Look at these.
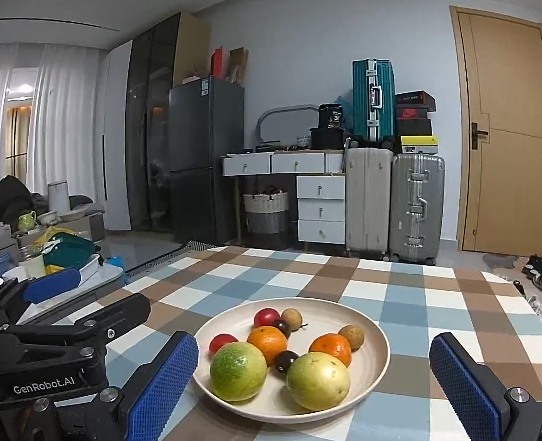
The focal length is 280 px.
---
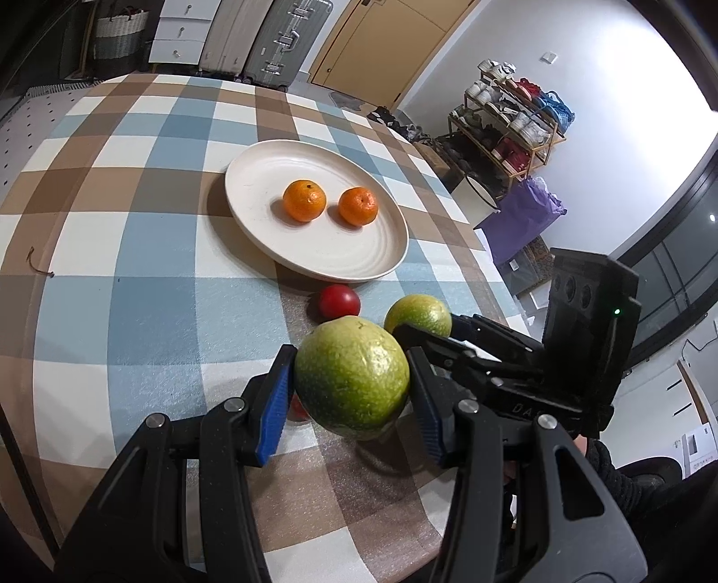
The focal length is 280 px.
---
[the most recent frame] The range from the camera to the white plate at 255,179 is 0.3 m.
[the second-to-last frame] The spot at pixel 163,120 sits 2.9 m from the camera.
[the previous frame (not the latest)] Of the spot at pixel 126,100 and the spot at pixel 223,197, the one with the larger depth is the spot at pixel 126,100.
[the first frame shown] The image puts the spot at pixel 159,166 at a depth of 3.1 m.
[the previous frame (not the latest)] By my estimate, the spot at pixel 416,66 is 2.1 m from the camera.
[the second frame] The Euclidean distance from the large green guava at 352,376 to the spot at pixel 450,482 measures 0.2 m.
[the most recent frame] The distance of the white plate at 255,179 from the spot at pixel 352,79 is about 2.8 m.
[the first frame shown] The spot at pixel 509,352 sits 0.2 m from the camera.
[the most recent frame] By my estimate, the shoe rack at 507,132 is 1.5 m from the camera.
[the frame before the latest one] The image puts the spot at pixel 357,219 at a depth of 2.0 m.
